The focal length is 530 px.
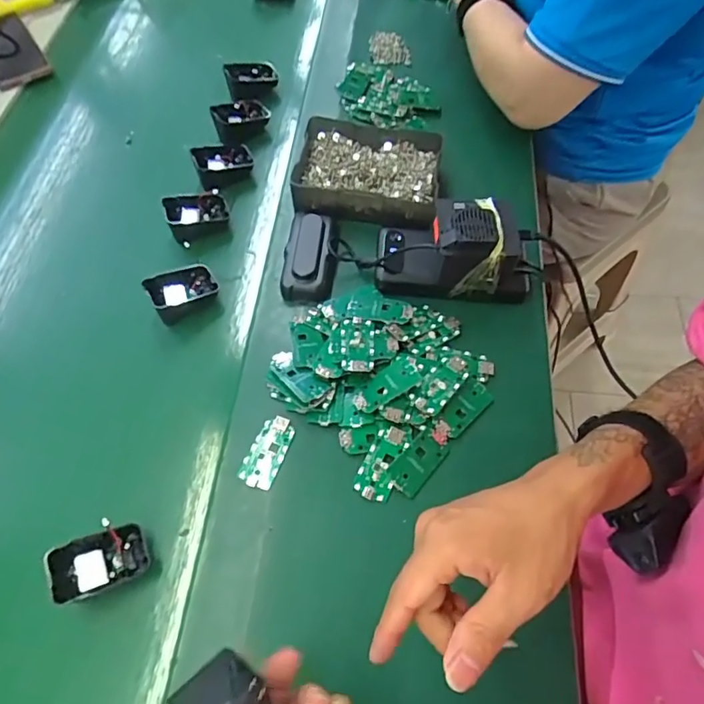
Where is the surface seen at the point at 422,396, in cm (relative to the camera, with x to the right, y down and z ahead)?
(6.4, 4.0, 48.0)

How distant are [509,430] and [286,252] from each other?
0.952 feet

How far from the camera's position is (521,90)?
0.603 metres

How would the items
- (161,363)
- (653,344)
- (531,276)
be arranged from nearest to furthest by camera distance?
(531,276)
(161,363)
(653,344)

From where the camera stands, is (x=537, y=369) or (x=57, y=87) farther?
(x=57, y=87)

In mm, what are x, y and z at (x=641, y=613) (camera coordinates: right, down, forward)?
(200, 181, 366)

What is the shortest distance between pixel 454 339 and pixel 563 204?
393mm

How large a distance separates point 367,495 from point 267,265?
0.270m

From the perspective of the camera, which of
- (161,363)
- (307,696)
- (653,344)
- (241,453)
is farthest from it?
(653,344)

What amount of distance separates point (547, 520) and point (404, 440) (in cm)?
18.8

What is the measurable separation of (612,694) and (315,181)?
553 mm

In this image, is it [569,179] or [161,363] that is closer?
[161,363]

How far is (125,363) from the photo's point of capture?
606 mm

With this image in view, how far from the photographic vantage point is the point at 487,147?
2.380 ft

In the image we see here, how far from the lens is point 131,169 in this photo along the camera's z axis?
2.200ft

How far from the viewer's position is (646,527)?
0.345 metres

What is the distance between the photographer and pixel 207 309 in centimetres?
55.9

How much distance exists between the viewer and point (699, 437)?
368 millimetres

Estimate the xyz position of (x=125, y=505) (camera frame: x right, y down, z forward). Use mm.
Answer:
(-264, 178, 615)

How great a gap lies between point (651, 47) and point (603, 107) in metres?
0.120

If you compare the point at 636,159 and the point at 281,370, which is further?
the point at 636,159

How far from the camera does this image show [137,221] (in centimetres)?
62.7

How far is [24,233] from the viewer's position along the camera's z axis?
0.617 m
